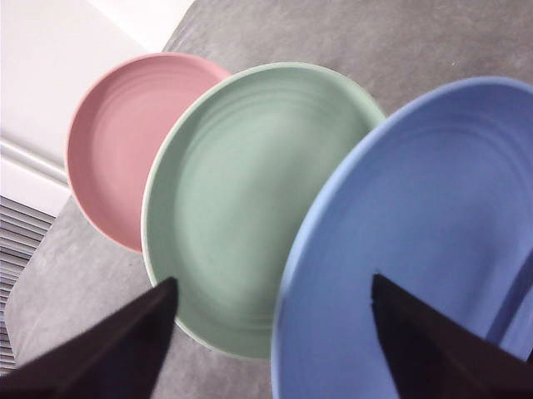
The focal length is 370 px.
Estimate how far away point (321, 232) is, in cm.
13.1
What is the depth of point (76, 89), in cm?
133.8
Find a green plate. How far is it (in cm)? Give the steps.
Pixel: (243, 164)
Edge pixels: (179, 325), (305, 64)
Size in pixels = √((305 - 179)² + (325 - 64)²) = 290 px
Real size ≈ 17.6 cm
Distance from the camera = focal length · real size / size in pixels = 370 · 17.6 / 290 = 22.5 cm
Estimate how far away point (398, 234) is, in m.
0.164
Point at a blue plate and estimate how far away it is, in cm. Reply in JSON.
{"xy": [426, 207], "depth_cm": 16.7}
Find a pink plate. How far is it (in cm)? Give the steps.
Pixel: (125, 116)
Edge pixels: (89, 218), (173, 53)
Size in pixels = √((173 - 89)² + (218 - 53)²) = 185 px
Real size ≈ 16.9 cm
Distance from the camera = focal length · real size / size in pixels = 370 · 16.9 / 185 = 33.8 cm
